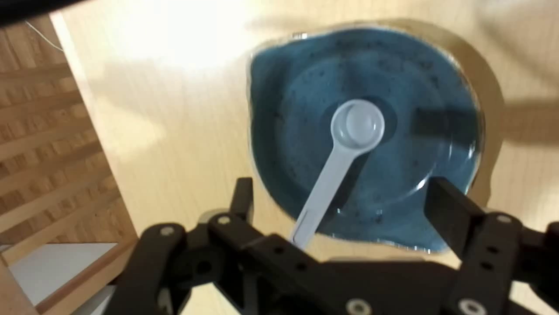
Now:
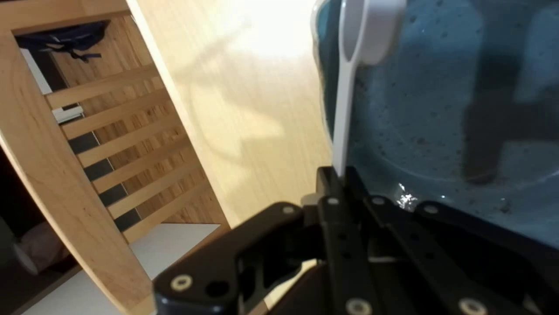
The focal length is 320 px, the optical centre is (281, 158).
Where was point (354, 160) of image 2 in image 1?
[271, 179]
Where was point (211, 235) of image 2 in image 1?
[107, 254]
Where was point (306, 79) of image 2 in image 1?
[233, 107]
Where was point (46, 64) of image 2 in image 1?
out of view
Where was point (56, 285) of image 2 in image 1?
out of view
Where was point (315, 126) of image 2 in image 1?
[238, 148]
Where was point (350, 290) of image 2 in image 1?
on the gripper
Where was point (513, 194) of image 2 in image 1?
[383, 207]
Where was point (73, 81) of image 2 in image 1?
out of view
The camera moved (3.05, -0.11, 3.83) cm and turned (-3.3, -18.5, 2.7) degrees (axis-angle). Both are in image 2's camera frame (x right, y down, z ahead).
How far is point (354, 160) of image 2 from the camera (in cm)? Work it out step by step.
In image 1: (271, 179)
Lens distortion: small
Without the rotation = (271, 179) rotated by (3.3, 18.5, -2.7) degrees = (378, 159)
Shift in x = 378 − 354 = 24 px
Pixels from centre = 378 − 281 = 97 px
Depth = (focal length × move right − pixels from centre × move ahead) ÷ shift = (320 × 3.05 − 97 × 3.83) ÷ 24 = (976 − 371.51) ÷ 24 = 604.49 ÷ 24 = 25.2 cm
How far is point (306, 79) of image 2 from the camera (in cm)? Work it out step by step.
In image 1: (233, 107)
Lens distortion: small
Without the rotation = (233, 107) rotated by (3.3, 18.5, -2.7) degrees = (334, 87)
Shift in x = 334 − 306 = 28 px
Pixels from centre = 334 − 281 = 53 px
Depth = (focal length × move right − pixels from centre × move ahead) ÷ shift = (320 × 3.05 − 53 × 3.83) ÷ 28 = (976 − 202.99) ÷ 28 = 773.01 ÷ 28 = 27.6 cm
